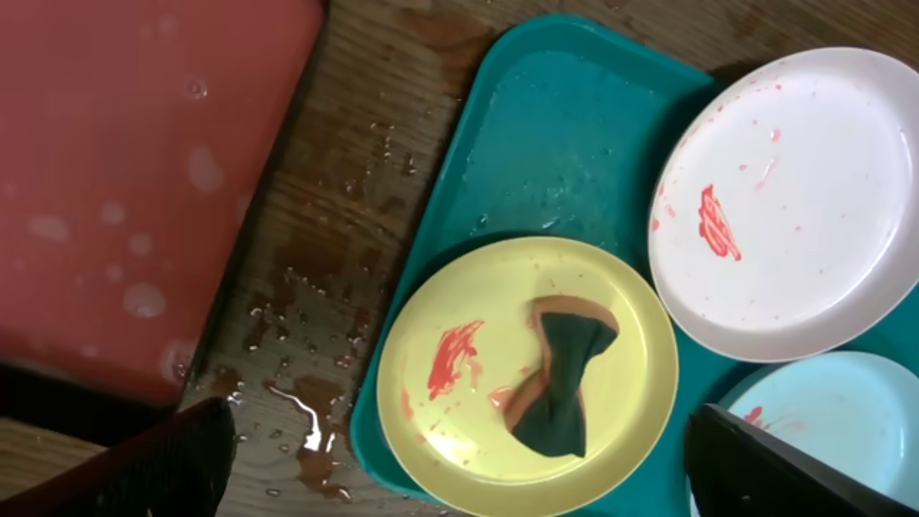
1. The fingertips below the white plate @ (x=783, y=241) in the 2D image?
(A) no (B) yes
(B)
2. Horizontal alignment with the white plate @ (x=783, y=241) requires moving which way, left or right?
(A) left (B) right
(B)
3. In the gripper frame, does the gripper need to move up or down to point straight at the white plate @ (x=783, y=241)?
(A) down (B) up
(A)
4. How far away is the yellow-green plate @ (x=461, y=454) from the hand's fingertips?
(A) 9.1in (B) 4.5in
(A)
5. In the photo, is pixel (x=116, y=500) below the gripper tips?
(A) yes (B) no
(A)
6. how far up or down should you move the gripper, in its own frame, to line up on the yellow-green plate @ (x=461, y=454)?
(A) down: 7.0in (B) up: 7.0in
(A)
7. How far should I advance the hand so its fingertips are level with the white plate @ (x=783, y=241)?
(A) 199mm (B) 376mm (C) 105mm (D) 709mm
(A)
